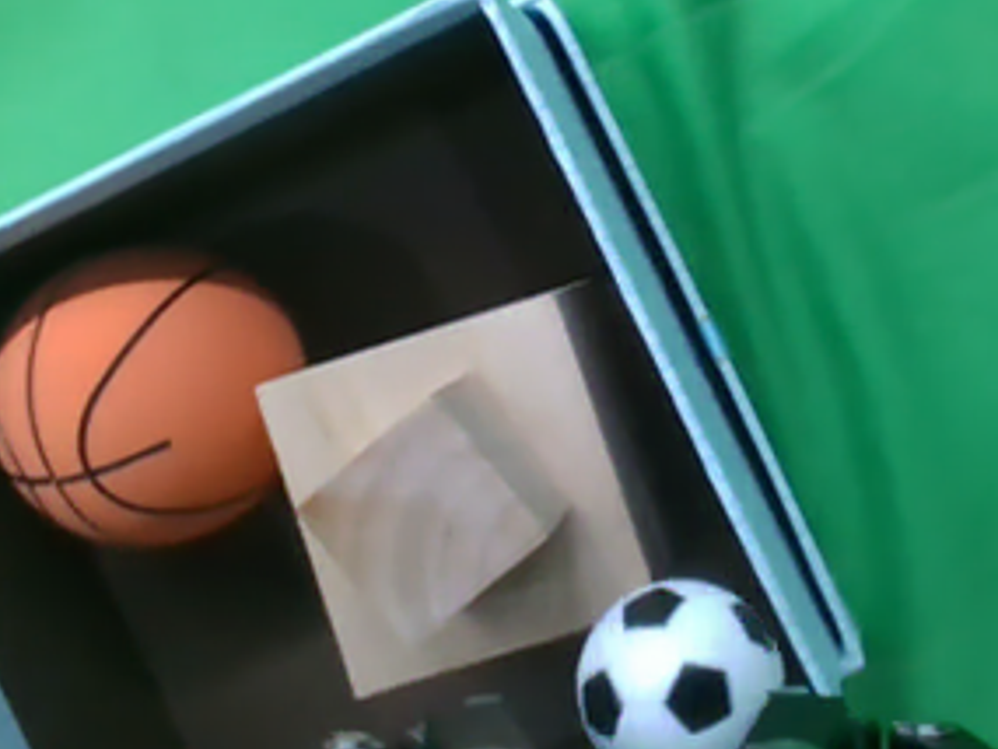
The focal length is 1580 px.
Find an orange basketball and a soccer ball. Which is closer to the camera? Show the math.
Orange basketball: pixel (148, 337), depth: about 29.2 cm
Soccer ball: pixel (677, 673), depth: about 25.2 cm
Comparison: 25.2 < 29.2
Closer to the camera: soccer ball
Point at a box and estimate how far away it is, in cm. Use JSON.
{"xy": [414, 180], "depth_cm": 34.4}
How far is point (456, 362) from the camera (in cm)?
28.5
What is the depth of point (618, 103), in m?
0.342
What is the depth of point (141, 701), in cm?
34.4
